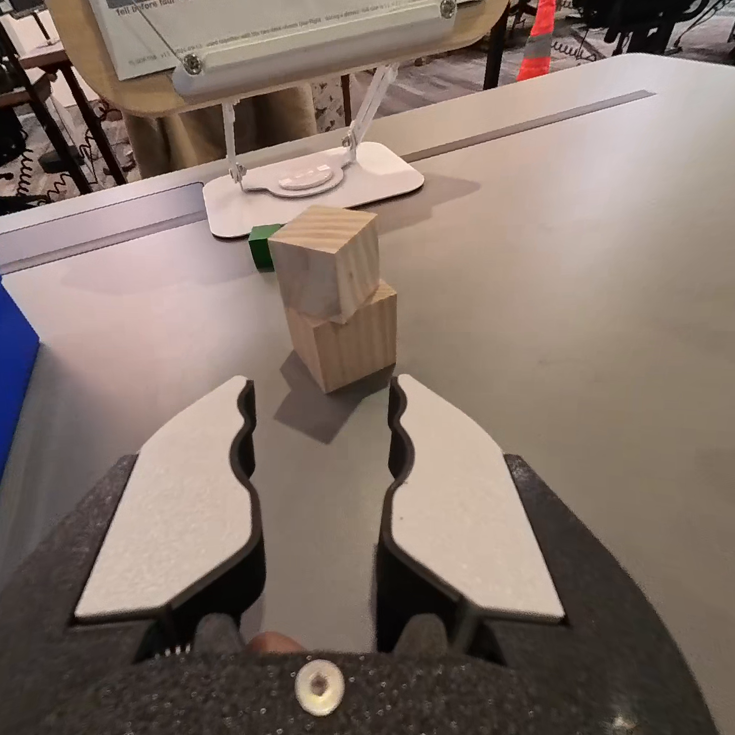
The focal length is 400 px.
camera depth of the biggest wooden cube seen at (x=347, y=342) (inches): 9
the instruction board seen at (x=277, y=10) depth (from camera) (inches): 12
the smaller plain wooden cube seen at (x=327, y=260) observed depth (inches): 7
